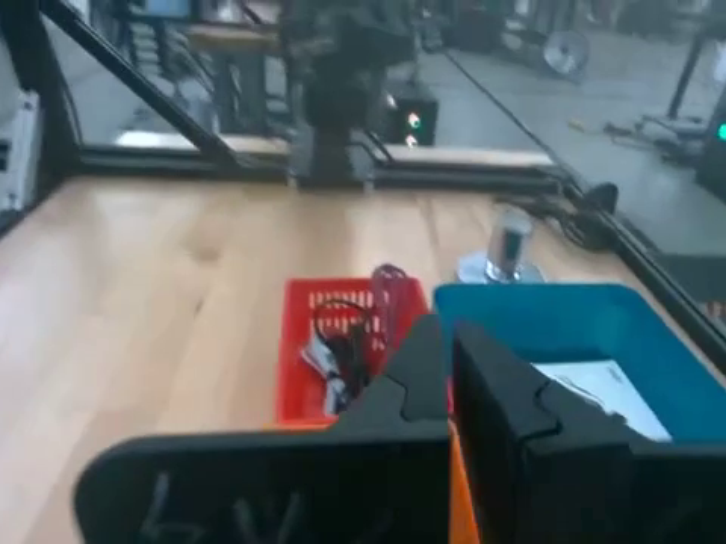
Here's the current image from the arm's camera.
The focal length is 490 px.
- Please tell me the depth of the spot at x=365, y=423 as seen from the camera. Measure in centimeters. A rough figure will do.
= 6
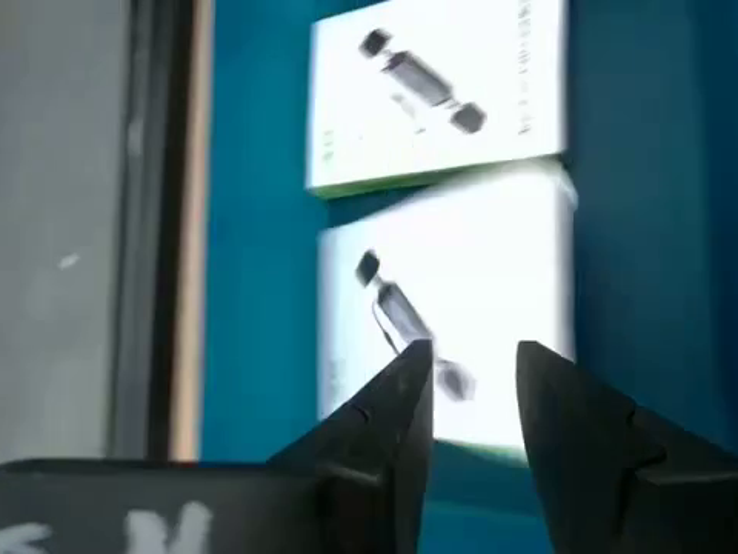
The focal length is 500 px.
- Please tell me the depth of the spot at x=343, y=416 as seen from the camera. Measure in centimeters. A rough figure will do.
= 7
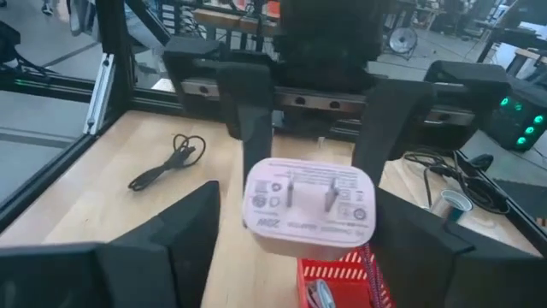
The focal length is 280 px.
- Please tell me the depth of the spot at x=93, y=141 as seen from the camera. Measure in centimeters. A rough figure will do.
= 46
